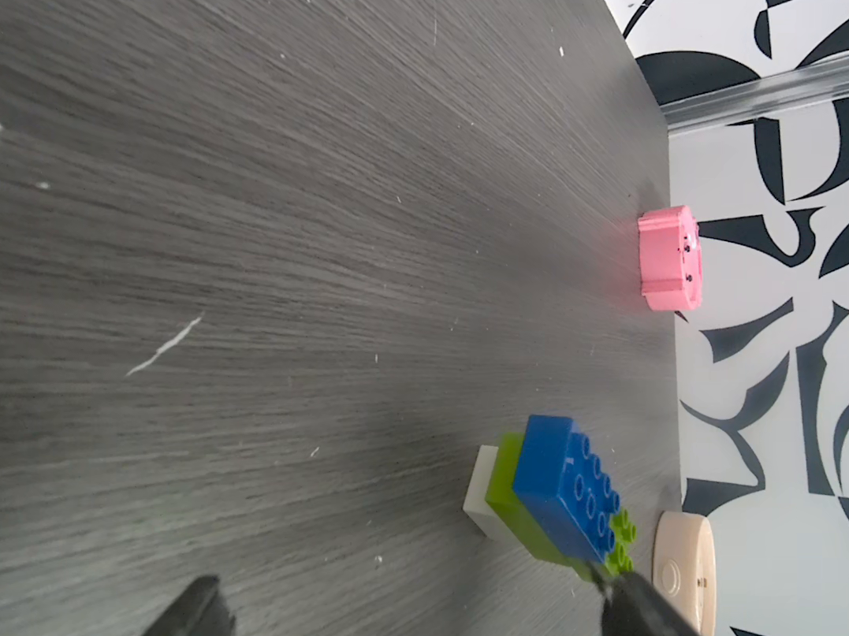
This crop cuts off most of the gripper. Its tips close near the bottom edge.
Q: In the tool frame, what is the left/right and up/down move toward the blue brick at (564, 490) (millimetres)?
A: Shift 58 millimetres right and 58 millimetres down.
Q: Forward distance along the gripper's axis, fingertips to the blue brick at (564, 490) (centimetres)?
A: 8.5 centimetres or so.
